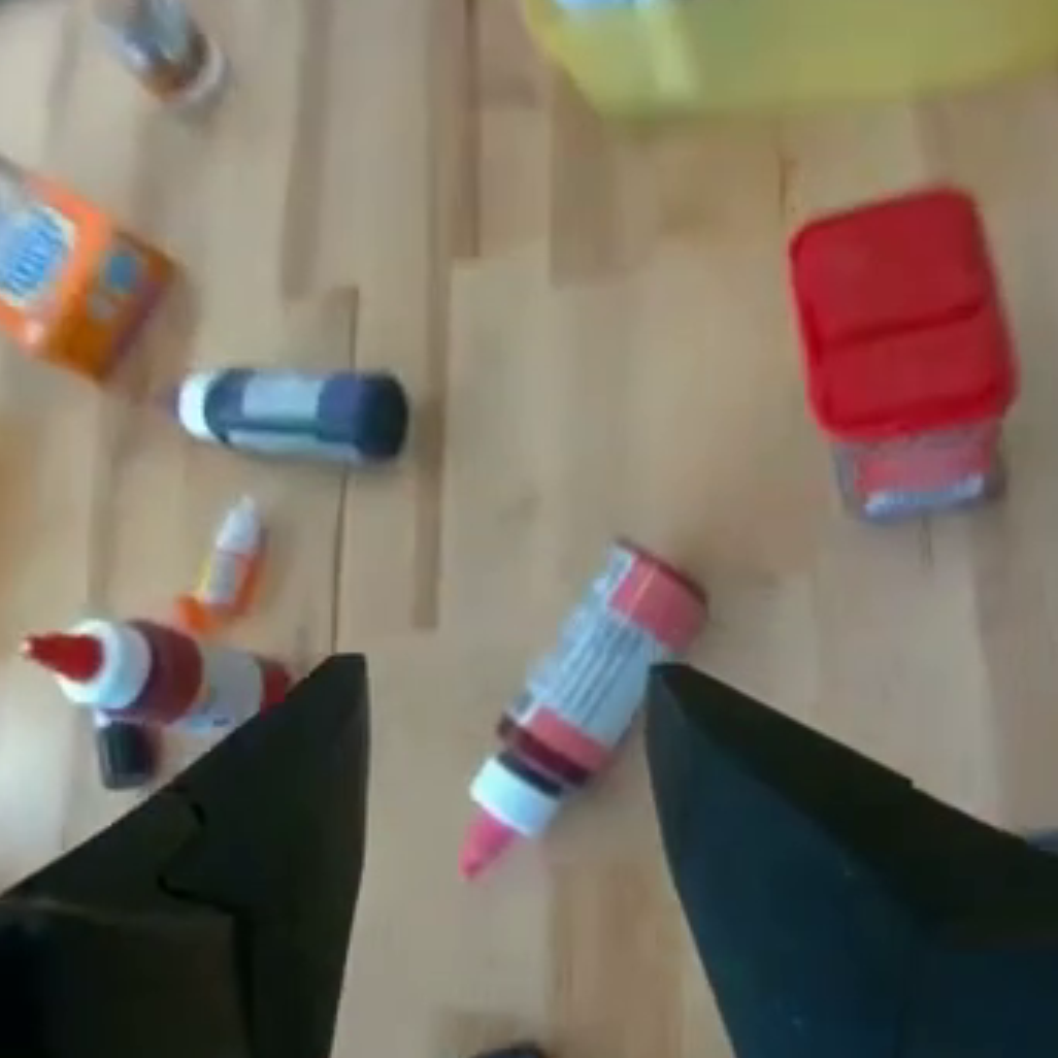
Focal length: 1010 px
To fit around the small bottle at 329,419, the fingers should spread 3cm.
